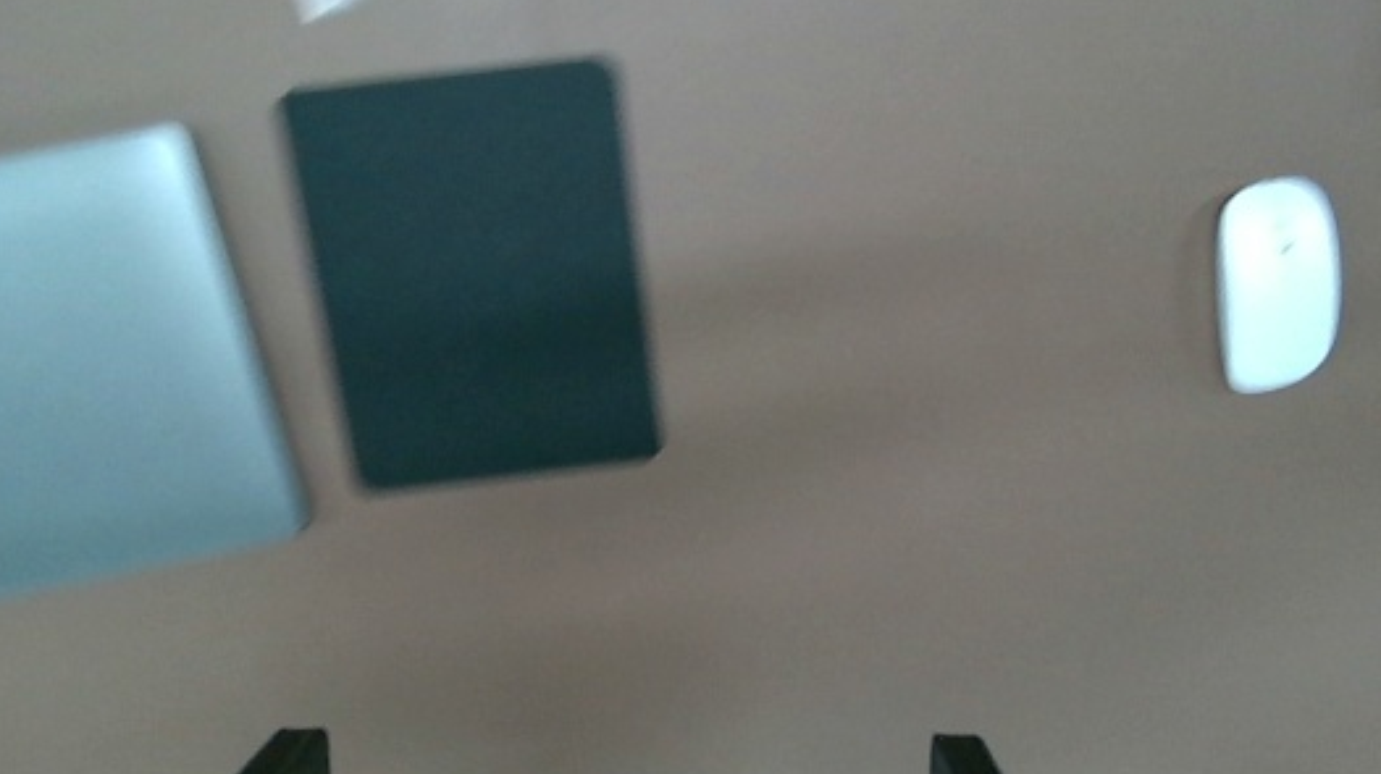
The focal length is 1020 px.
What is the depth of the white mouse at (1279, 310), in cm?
54.9
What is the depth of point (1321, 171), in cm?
53.3
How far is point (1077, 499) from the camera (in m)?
0.57
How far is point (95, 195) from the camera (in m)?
0.47
